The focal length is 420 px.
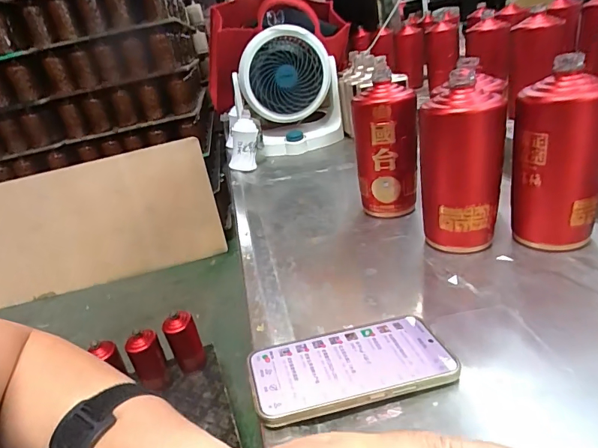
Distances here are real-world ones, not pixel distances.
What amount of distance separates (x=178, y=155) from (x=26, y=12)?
737 mm

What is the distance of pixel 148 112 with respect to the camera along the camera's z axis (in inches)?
66.88

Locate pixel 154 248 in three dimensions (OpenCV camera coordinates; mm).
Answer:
(-617, 104, 1752)

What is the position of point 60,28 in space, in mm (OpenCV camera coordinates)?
(-894, -735, 1513)

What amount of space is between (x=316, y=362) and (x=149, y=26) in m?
1.607

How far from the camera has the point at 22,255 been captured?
1.698 m

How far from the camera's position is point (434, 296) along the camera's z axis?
16.82 inches

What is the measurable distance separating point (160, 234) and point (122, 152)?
1.244 ft

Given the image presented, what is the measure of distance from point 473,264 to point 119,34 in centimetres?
168.6

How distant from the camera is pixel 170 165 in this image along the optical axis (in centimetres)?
171.5

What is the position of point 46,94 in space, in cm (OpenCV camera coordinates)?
(-101.7, -52.2, 162.6)

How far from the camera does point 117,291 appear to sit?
1.864 metres

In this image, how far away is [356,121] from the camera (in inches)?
21.71

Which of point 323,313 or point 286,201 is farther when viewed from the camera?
point 286,201

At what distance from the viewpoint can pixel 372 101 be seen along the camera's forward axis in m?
0.546

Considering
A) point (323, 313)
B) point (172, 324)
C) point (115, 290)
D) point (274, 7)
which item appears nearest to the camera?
point (323, 313)

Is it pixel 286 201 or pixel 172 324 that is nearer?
pixel 286 201

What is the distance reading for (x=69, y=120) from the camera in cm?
168.4

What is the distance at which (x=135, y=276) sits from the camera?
6.198ft

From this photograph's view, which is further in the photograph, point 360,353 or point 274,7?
point 274,7

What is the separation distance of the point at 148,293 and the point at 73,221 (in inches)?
17.98

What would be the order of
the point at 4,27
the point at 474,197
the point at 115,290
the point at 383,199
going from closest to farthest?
the point at 474,197
the point at 383,199
the point at 4,27
the point at 115,290

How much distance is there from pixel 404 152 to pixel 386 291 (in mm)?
204
